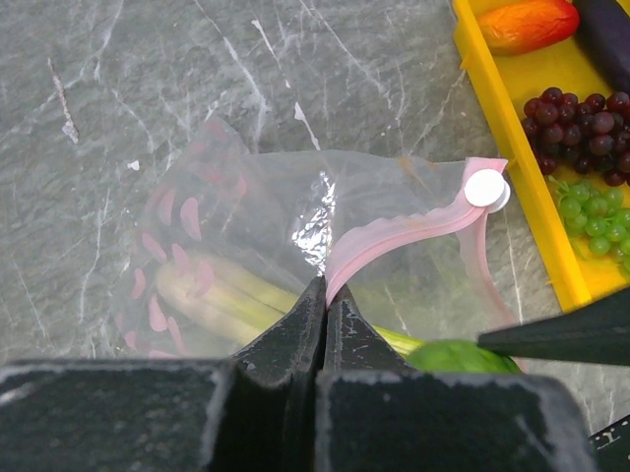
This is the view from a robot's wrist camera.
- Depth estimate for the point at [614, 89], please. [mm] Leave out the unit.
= 441
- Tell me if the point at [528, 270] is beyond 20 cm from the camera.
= yes
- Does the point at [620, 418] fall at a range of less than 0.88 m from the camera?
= yes
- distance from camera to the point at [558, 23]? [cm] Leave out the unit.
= 42.2
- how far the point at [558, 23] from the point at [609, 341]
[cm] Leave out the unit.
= 43.2
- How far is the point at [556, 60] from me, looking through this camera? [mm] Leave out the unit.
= 462
